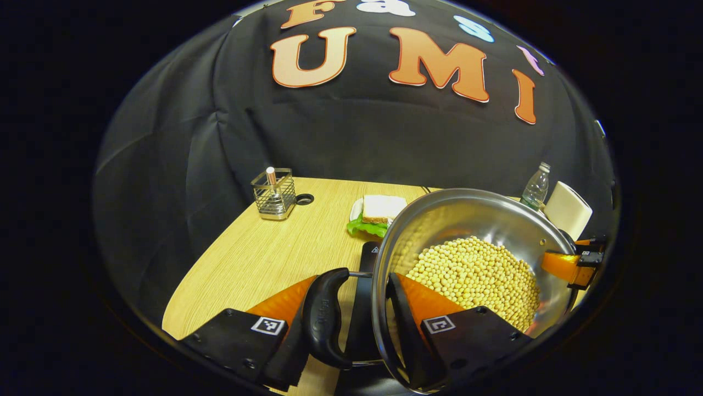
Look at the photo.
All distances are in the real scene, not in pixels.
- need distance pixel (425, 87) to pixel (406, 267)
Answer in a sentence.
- The real-world distance between pixel (425, 87) and pixel (406, 267) is approximately 22.5 inches.
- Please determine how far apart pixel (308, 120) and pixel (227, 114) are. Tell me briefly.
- From pixel (308, 120) to pixel (227, 114) it is 14.1 inches.
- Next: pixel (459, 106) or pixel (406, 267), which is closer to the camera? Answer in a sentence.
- Comparing how far pixel (459, 106) and pixel (406, 267) are from the camera, the nearer is pixel (406, 267).
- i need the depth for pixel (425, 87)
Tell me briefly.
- Measured from the camera, pixel (425, 87) is 16.3 inches away.
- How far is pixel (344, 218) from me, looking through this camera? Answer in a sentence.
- Relative to the camera, pixel (344, 218) sits at a depth of 18.3 inches.
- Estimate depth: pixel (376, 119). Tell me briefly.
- In camera coordinates, pixel (376, 119) has a depth of 20.4 inches.
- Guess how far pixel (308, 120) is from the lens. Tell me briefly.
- From the lens, pixel (308, 120) is about 21.5 inches away.
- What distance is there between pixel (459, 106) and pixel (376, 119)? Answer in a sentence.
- A string stretched from pixel (459, 106) to pixel (376, 119) would measure 12.1 inches.
